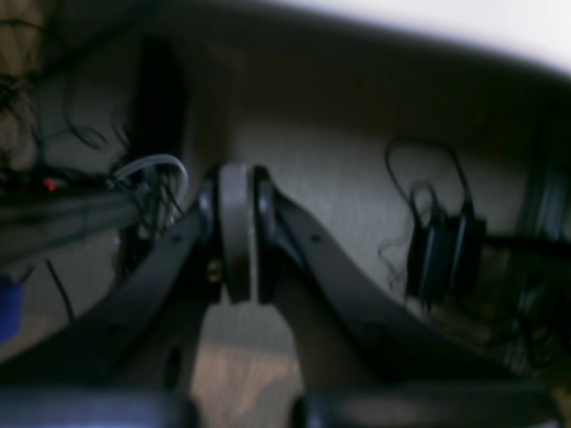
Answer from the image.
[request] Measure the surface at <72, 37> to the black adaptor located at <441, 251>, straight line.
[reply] around 0.572 meters
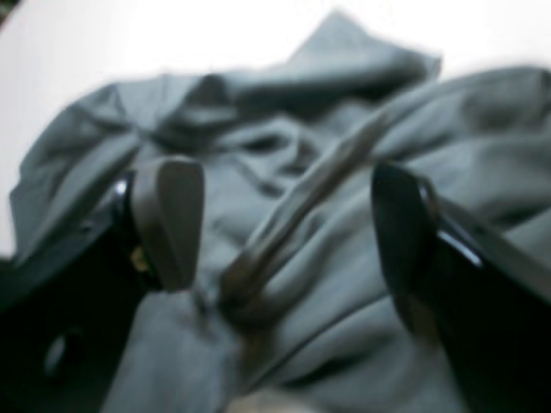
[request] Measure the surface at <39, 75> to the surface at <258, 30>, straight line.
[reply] around 0.264 meters
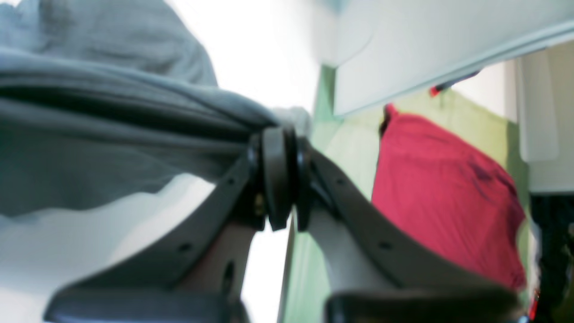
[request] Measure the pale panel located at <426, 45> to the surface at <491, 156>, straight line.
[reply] around 0.705 meters
